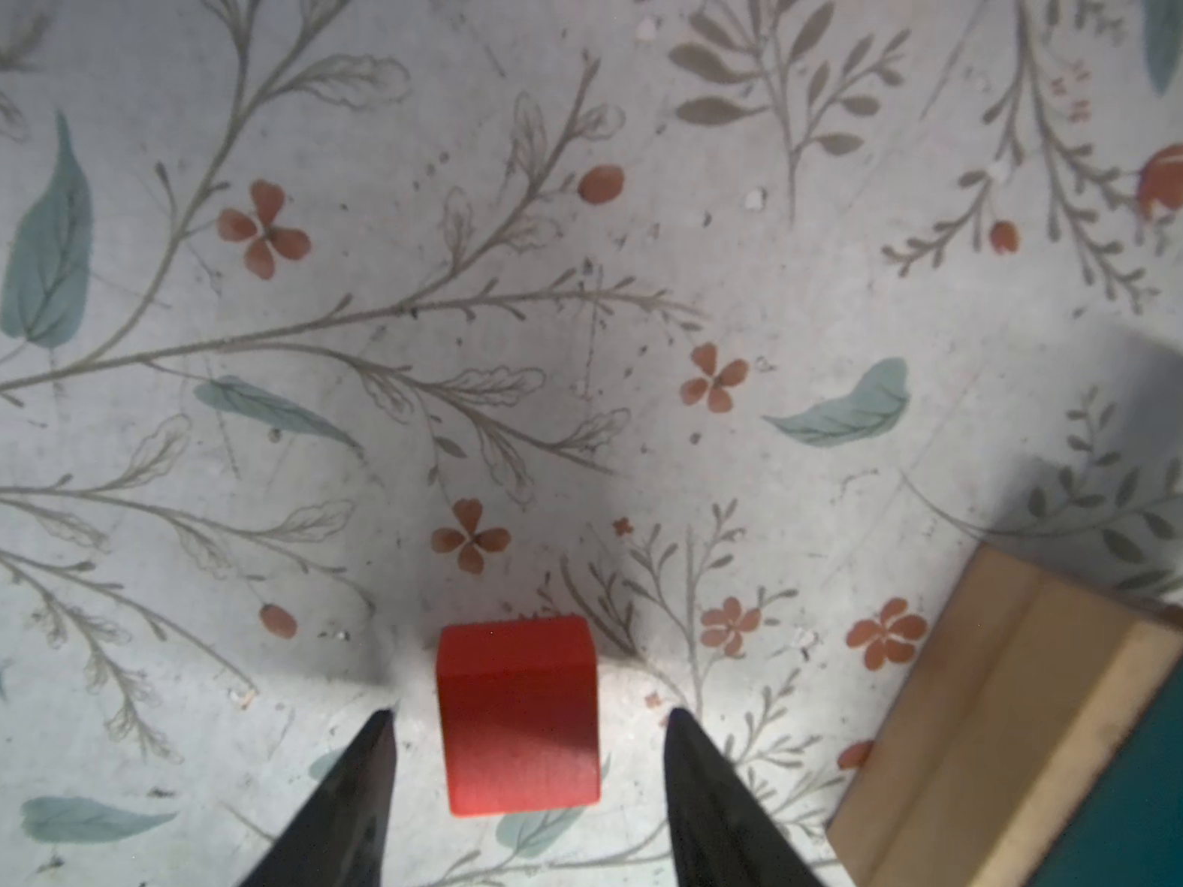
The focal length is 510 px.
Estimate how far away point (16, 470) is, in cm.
9.3
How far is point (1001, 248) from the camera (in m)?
0.09
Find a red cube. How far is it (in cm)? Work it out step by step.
Pixel: (514, 671)
Opposite edges: (442, 722), (597, 709)
Apparent size = sqrt((597 - 442)**2 + (722 - 709)**2) = 156 px
Real size ~ 2.9 cm
Distance from the camera = focal length * real size / apparent size = 510 * 2.9 / 156 = 9.5 cm
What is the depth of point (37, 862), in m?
0.11
